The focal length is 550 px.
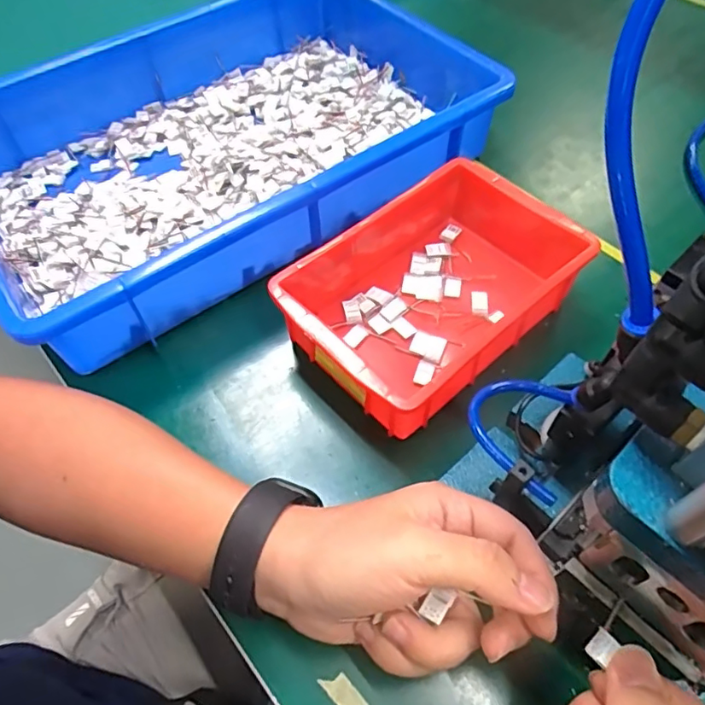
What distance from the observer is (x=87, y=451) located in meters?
0.29

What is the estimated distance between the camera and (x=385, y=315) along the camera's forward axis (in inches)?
16.27

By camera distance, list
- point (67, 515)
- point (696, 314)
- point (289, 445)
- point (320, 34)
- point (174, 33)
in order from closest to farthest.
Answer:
point (696, 314) → point (67, 515) → point (289, 445) → point (174, 33) → point (320, 34)

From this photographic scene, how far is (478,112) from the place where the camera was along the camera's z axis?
1.481 ft

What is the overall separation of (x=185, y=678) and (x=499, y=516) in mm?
369

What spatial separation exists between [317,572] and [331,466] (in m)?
0.12

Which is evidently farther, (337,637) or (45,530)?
(45,530)

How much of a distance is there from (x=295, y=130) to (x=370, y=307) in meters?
0.23

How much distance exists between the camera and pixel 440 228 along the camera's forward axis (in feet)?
1.52

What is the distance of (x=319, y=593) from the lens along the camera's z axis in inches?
9.50

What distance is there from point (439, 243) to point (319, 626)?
0.991ft

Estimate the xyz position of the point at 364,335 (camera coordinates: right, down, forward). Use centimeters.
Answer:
(0.9, -1.2, 40.4)

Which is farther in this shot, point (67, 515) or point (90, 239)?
point (90, 239)

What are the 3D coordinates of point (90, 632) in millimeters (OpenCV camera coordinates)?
(-228, 243, 476)

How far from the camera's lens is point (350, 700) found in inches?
11.17

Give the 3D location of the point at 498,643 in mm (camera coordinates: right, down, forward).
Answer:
(63, 126, 237)

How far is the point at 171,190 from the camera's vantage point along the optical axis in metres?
0.48

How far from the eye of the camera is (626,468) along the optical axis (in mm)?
168

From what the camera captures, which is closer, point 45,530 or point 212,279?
point 45,530

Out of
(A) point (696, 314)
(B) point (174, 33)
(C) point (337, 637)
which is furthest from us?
(B) point (174, 33)

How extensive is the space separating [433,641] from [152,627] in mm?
342

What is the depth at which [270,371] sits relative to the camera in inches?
15.58
